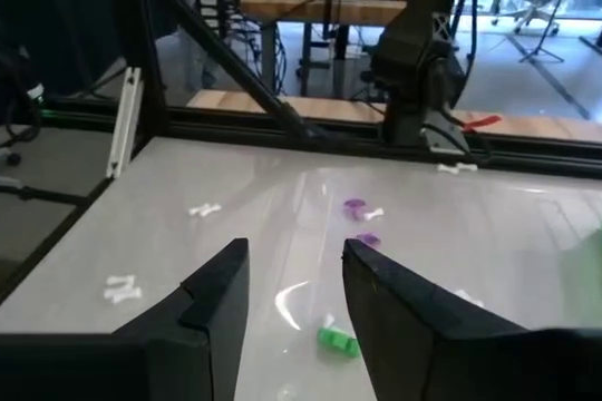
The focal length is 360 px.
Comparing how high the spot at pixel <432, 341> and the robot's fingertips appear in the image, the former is lower.
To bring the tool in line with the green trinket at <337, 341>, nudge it right.
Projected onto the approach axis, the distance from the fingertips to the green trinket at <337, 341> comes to 5 in.
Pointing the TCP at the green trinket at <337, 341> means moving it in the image down.
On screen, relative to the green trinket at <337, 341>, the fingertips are higher.
